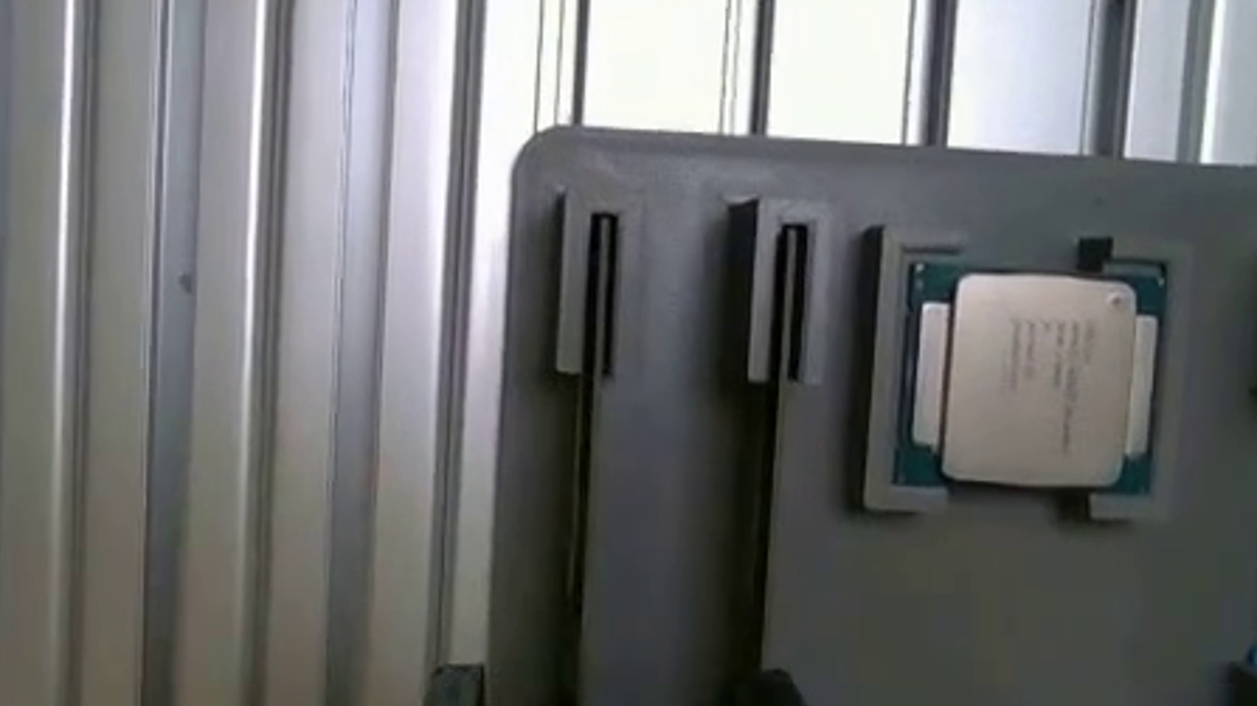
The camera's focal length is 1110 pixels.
The span of the processor chip seen at (1044, 375) from edge to edge is 38 mm.
The camera depth at the processor chip seen at (1044, 375) is 221 mm.
